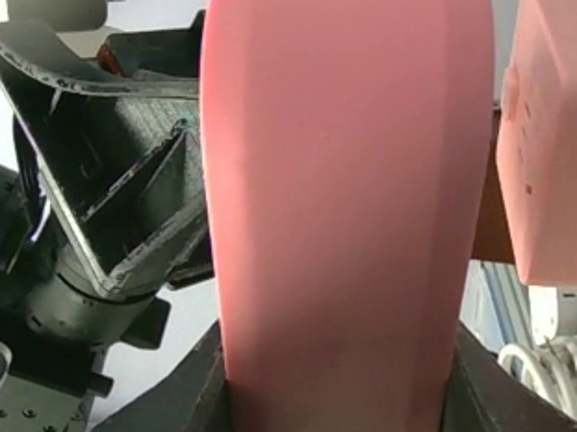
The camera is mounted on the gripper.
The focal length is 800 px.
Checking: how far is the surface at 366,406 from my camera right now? 4.1 inches
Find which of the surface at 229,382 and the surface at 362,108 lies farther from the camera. The surface at 229,382
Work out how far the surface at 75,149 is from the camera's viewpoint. 10.3 inches
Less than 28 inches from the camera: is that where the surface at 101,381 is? Yes
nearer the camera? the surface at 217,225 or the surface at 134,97 The surface at 217,225
